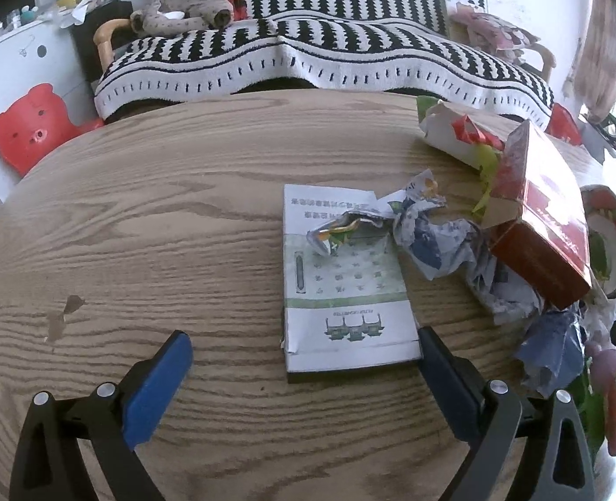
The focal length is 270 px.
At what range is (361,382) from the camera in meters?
0.10

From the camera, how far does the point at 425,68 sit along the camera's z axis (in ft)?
1.94

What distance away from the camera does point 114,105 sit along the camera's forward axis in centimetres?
59.6

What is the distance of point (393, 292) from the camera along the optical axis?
119mm

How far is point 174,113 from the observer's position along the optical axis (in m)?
0.27

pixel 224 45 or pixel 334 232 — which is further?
pixel 224 45

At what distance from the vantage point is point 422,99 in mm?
184

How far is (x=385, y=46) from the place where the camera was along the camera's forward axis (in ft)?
1.86

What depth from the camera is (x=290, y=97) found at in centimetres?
27.4

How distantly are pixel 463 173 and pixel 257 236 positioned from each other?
176 millimetres

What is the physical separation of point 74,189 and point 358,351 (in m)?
0.29

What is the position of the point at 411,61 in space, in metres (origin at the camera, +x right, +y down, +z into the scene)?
(0.291, -0.528, 0.582)

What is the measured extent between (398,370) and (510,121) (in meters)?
0.42

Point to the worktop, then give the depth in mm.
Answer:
(145, 234), 153 mm

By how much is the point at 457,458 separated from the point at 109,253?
0.23 metres

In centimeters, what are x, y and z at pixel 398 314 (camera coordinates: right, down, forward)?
(4.0, 2.8, 11.2)

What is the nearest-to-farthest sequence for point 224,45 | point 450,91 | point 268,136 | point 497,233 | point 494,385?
point 494,385
point 497,233
point 268,136
point 224,45
point 450,91

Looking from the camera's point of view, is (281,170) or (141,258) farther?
(281,170)

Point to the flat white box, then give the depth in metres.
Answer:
(343, 305), 0.113 metres
